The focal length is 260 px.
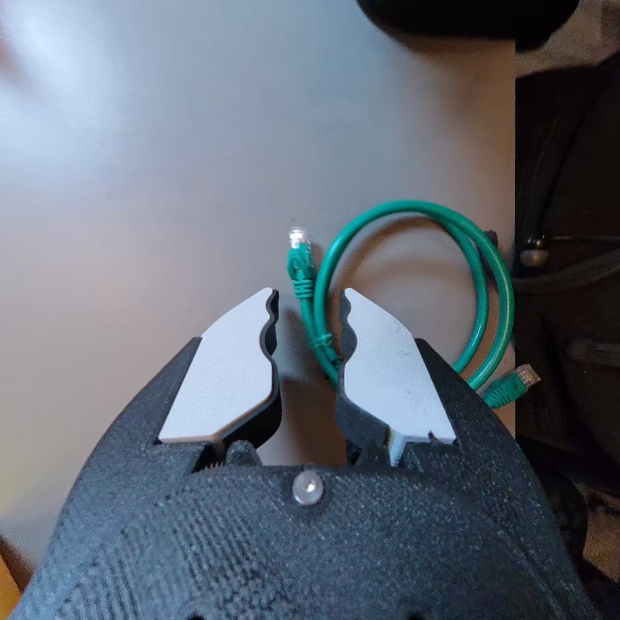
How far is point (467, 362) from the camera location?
17.0cm

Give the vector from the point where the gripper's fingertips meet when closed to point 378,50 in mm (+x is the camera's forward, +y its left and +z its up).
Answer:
(19, -43, 154)

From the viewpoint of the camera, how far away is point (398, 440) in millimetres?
62

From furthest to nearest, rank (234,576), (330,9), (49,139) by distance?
(330,9) → (49,139) → (234,576)

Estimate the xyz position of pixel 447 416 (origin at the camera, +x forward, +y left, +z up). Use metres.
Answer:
(0.067, -0.036, -0.028)

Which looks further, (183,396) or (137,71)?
(137,71)

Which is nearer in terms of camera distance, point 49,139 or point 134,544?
point 134,544

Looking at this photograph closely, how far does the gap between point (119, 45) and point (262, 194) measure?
0.332 feet

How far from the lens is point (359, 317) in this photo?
104mm

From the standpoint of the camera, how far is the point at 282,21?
151 millimetres

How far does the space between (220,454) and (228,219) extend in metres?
0.124

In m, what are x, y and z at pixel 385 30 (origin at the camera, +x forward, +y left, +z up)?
(0.164, -0.047, 0.176)

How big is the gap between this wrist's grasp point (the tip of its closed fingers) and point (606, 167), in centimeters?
18.3

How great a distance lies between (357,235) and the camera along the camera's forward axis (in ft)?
0.536

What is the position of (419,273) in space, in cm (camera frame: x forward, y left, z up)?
(17.2, -7.2, 2.4)

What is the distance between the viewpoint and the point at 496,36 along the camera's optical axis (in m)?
0.177

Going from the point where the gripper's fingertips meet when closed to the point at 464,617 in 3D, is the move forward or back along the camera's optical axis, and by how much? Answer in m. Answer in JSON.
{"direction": "back", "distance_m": 0.108}

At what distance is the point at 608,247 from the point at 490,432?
156mm

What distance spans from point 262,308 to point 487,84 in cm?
22.2

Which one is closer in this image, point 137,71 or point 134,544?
point 134,544

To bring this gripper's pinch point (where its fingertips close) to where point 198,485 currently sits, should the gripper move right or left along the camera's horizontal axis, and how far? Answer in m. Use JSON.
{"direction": "left", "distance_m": 0.021}

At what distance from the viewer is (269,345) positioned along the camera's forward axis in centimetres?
10.1

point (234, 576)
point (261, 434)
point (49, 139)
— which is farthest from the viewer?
point (49, 139)

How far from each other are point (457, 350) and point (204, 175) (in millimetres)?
194

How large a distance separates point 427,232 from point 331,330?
0.092 m

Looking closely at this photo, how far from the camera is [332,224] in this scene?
16.0 cm

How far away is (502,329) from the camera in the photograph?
6.43 inches
